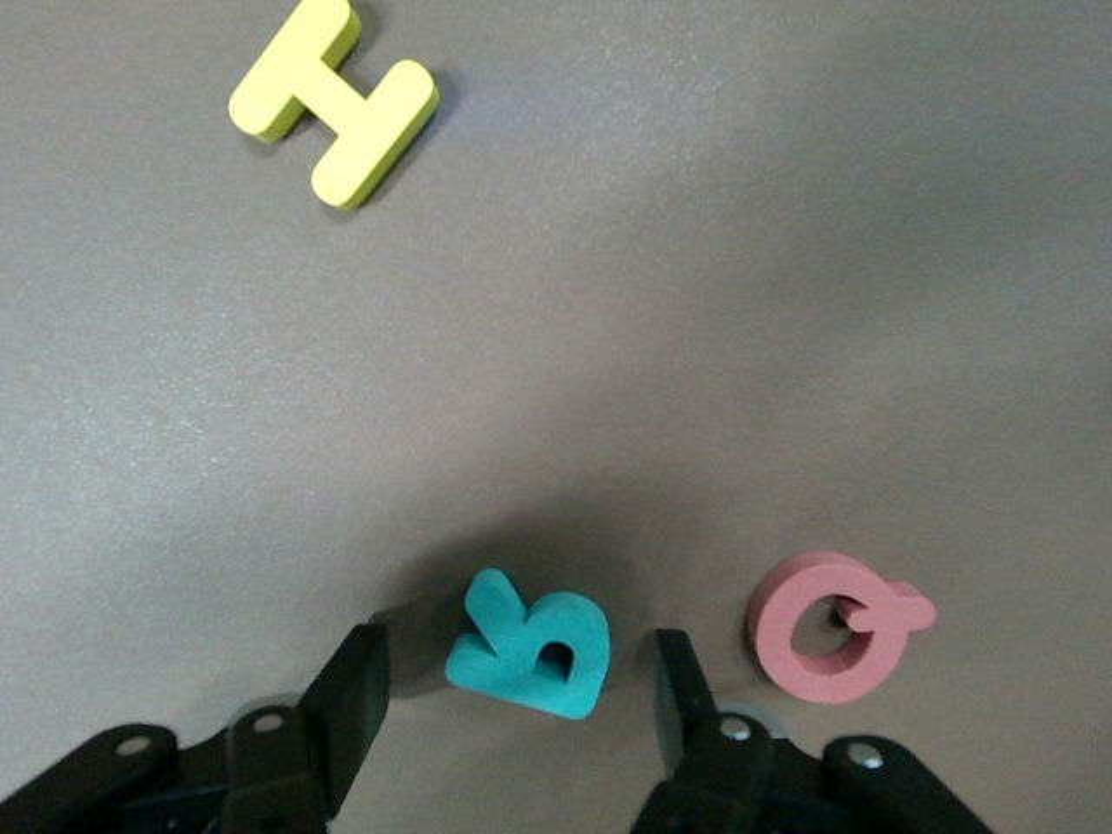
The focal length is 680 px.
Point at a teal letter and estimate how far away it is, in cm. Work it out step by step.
Position in the image: (529, 647)
Edge pixels: (477, 628), (609, 666)
Size in the image = sqrt((609 - 477)^2 + (666 - 628)^2) = 137 px
Real size: about 3.0 cm
Depth = focal length * real size / size in the image = 680 * 3.0 / 137 = 14.9 cm
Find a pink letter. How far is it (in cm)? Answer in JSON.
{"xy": [840, 624], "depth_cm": 15.1}
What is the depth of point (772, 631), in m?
0.144
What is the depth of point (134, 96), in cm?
13.5
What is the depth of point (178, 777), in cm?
10.6
